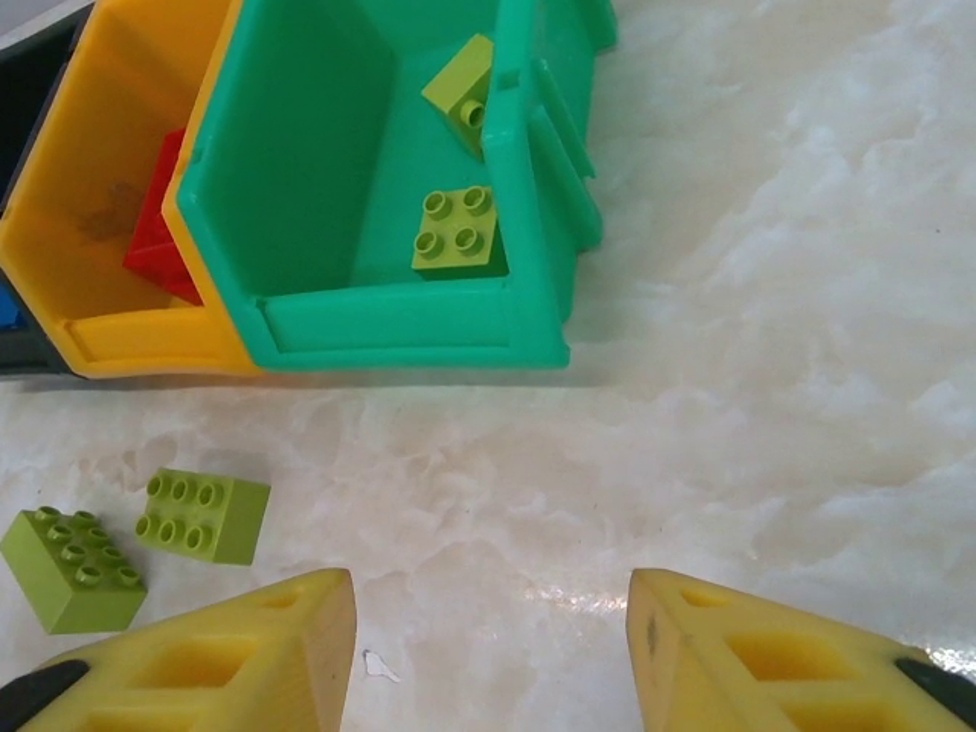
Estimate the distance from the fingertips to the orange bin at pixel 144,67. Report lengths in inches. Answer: Distance is 12.7 in.
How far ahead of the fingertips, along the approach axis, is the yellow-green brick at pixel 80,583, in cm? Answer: Something like 10.9 cm.
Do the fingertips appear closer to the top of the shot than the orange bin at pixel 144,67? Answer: No.
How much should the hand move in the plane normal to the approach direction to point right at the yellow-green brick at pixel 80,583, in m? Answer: Go 0.163 m left and 0.107 m down.
